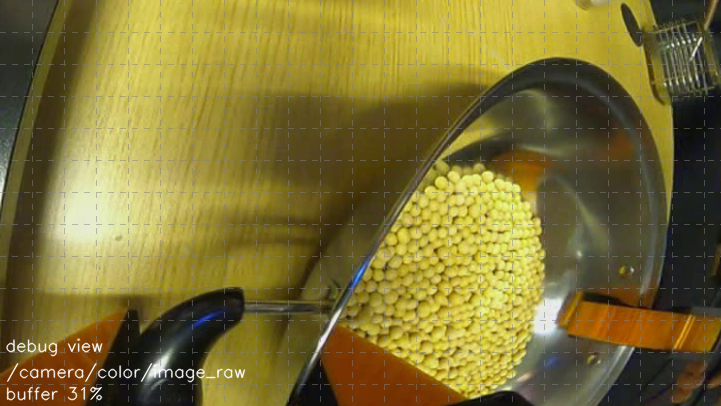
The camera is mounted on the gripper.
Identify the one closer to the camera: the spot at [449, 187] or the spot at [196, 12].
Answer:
the spot at [196, 12]
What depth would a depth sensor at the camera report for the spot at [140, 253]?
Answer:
135 mm
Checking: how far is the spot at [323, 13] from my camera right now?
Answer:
164 mm
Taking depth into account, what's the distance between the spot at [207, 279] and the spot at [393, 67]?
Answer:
131 mm
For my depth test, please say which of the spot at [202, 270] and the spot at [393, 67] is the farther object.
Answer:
the spot at [393, 67]
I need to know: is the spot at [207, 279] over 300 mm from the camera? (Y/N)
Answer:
N
